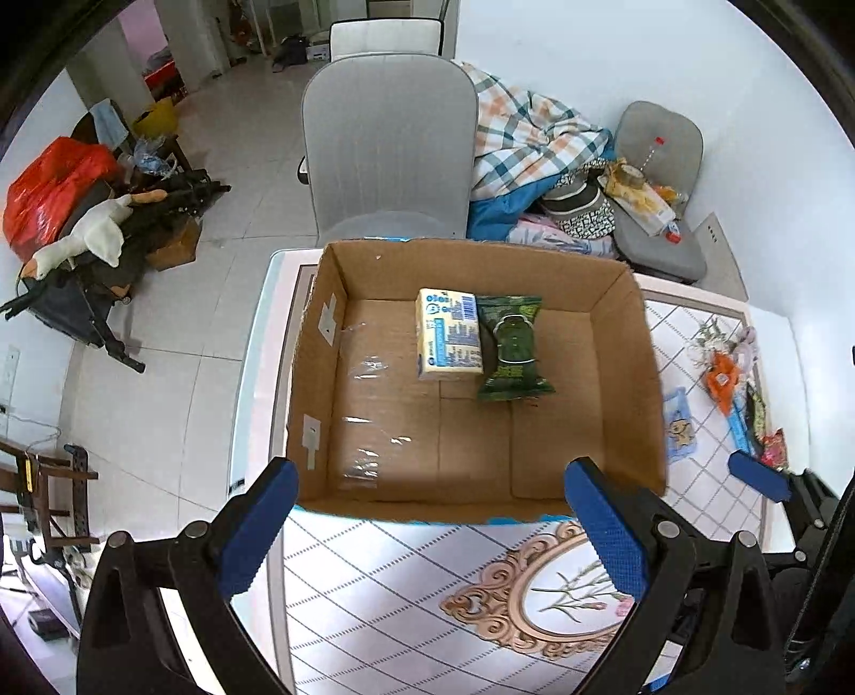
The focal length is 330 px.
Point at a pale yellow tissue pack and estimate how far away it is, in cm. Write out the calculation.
Location: (449, 334)
Edge pixels: (417, 333), (479, 330)
Size in the image = √((479 - 417)² + (333 - 330)²) = 62 px
Real size ≈ 6.4 cm
Depth = focal length · real size / size in the image = 330 · 6.4 / 62 = 34.1 cm
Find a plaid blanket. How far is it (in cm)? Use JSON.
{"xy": [529, 129], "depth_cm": 70.9}
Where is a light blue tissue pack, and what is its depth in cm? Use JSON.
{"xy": [677, 425], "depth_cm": 31.7}
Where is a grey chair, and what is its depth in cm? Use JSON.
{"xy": [390, 145], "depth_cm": 58.2}
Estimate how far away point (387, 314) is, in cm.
37.0
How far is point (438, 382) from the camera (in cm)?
34.9
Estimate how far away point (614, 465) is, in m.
0.30
